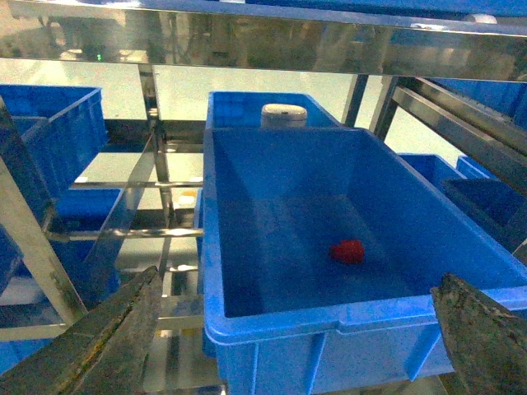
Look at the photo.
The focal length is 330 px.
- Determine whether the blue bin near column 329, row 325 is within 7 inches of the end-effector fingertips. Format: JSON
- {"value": false}
